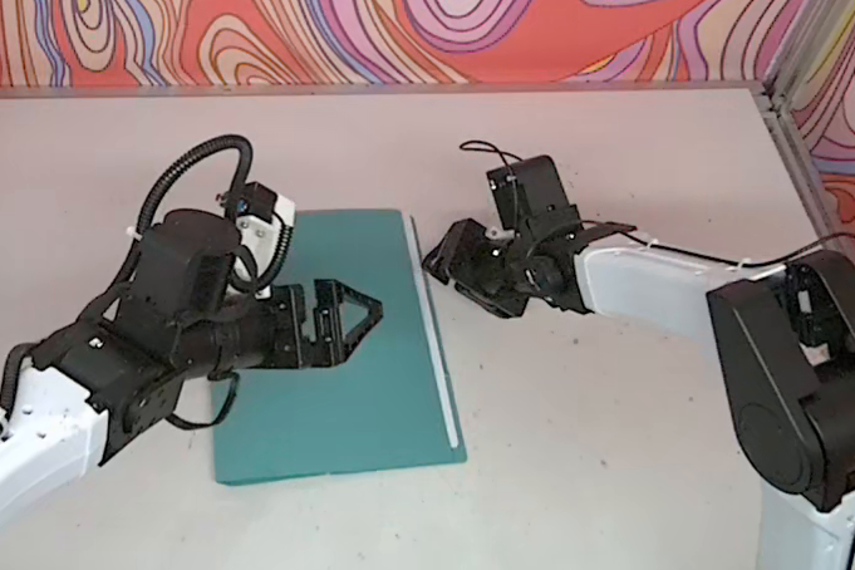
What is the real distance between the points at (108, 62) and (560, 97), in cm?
62.0
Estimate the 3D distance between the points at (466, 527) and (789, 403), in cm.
41.5
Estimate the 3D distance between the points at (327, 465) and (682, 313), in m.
0.404
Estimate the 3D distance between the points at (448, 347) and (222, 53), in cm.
50.3
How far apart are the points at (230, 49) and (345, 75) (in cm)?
16.5
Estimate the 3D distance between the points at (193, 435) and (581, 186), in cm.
56.5
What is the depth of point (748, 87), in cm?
127.9
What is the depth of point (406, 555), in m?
0.856
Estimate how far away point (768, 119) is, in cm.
123.7
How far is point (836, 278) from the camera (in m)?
0.565
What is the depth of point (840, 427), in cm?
53.1
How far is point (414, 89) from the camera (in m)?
1.283
